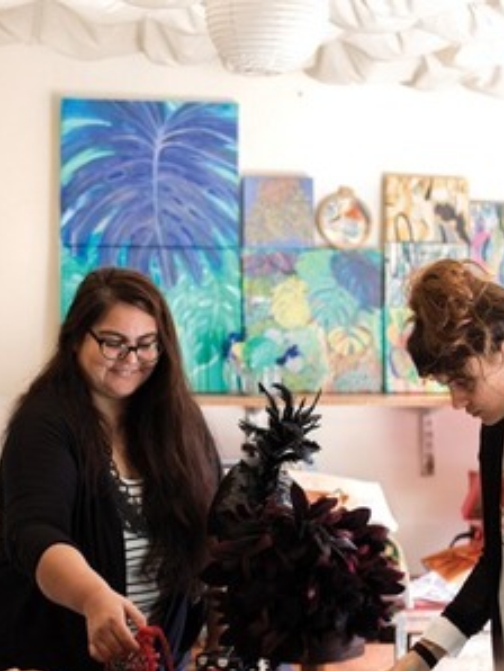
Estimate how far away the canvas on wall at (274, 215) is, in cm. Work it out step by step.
Edge pixels: (242, 210), (314, 210)
True size ≈ 25.3 cm
Size in pixels = 314 - 242 = 72 px
Focal length ≈ 1500 px
Depth = focal length × true size / size in pixels = 1500 × 25.3 / 72 = 527.1 cm
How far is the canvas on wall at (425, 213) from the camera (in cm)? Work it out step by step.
Edge pixels: (381, 207), (469, 207)
True size ≈ 31.4 cm
Size in pixels = 469 - 381 = 88 px
Depth = focal length × true size / size in pixels = 1500 × 31.4 / 88 = 535.2 cm
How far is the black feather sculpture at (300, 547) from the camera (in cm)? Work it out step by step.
Edge pixels: (283, 384), (283, 663)
True size ≈ 39.3 cm
Size in pixels = 663 - 384 = 279 px
Depth = focal length × true size / size in pixels = 1500 × 39.3 / 279 = 211.3 cm
